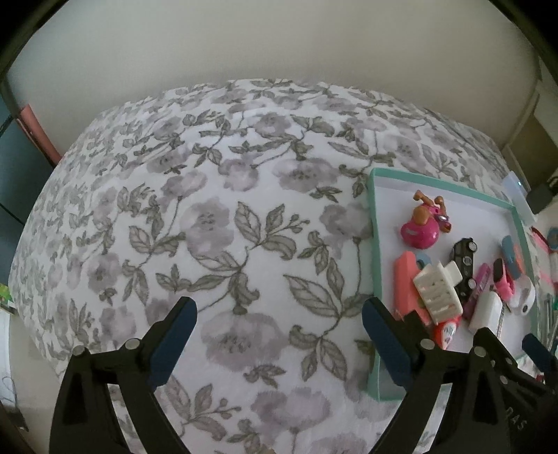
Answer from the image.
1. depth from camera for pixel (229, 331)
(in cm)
18.3 cm.
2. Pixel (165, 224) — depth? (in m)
0.239 m.
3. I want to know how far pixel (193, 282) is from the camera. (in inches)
8.1 in.
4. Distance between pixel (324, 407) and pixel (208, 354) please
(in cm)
11.9 cm.
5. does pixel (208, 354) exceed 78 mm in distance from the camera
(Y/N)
Y.
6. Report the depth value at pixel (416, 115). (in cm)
31.5 cm.
